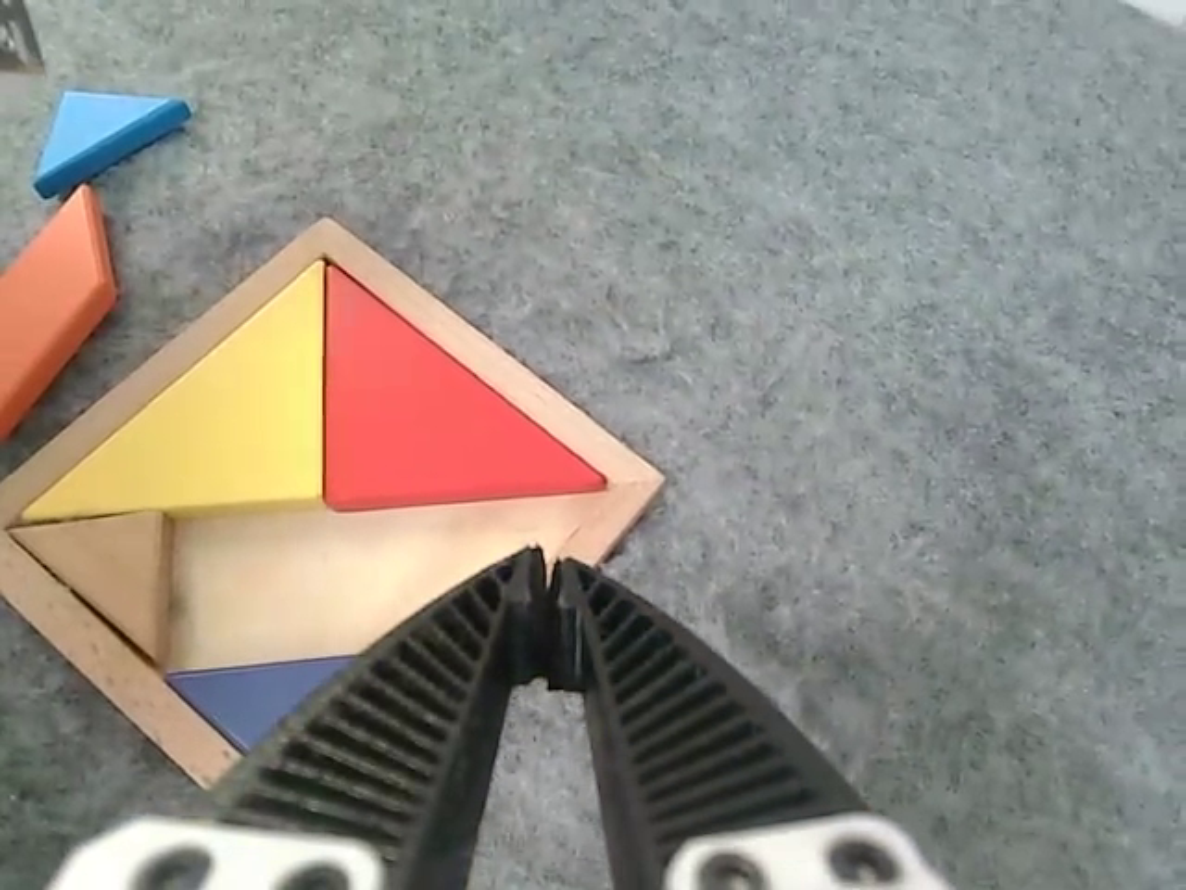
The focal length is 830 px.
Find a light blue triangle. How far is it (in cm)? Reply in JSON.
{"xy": [102, 136], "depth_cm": 23.6}
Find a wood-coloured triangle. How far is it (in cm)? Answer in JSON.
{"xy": [112, 566], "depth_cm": 19.5}
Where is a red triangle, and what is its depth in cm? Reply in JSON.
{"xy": [428, 418], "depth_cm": 21.5}
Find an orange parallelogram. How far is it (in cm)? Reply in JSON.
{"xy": [47, 306], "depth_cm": 21.4}
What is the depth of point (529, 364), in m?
0.232
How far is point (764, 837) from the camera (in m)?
0.076
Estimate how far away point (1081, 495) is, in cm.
23.4
